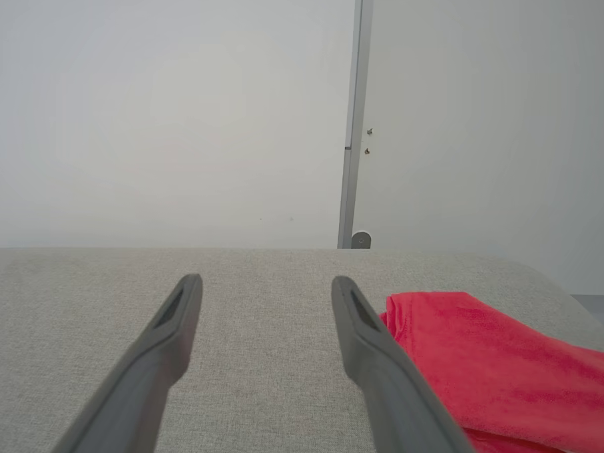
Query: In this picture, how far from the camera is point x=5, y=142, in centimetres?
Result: It's 61.2 centimetres away.
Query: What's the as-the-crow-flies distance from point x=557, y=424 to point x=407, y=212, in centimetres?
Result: 59.1 centimetres or so.
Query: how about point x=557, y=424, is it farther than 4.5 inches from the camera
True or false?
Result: true
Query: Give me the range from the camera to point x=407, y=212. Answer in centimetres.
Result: Estimated at 78.6 centimetres.
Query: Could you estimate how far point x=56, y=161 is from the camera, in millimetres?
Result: Roughly 634 millimetres.
